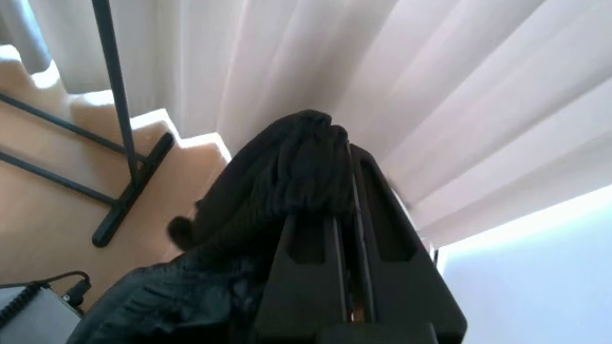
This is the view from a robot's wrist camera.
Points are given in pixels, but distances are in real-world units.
Point (x=259, y=117) lies at a distance from point (x=140, y=64) of about 36 cm.
Measured from the camera, point (x=259, y=117) is 95 cm away.
As for point (x=536, y=7) and point (x=297, y=49), the farther away is point (x=297, y=49).
Between point (x=13, y=73) and point (x=140, y=64), the greater distance from the camera belongs to point (x=13, y=73).
The distance from the camera to point (x=10, y=258) is 89 cm.
The depth of point (x=144, y=103) is 110 cm.
The estimated distance from point (x=10, y=258) to point (x=297, y=49) is 90 cm.
The 3D distance between point (x=536, y=7) and point (x=144, y=103) comes to 104 cm.
